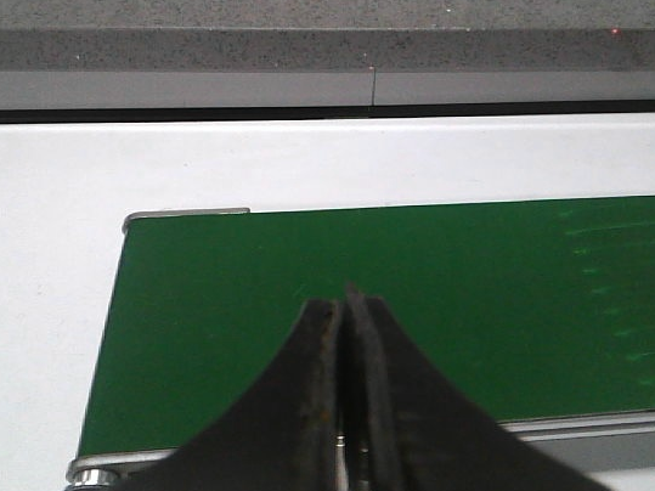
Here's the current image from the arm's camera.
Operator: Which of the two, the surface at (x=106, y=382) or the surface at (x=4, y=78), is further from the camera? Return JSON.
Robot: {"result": "surface at (x=4, y=78)"}
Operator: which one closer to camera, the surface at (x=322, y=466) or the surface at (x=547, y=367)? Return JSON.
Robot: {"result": "surface at (x=322, y=466)"}
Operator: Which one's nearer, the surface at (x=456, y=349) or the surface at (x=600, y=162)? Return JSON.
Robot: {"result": "surface at (x=456, y=349)"}
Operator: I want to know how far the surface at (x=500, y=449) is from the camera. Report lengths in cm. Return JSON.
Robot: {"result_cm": 6.7}
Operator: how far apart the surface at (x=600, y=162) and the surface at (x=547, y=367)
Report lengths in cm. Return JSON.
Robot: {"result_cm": 28.3}
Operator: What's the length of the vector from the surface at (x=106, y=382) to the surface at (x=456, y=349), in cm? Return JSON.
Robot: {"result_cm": 18.1}
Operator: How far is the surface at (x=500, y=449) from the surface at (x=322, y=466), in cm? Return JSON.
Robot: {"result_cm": 2.0}
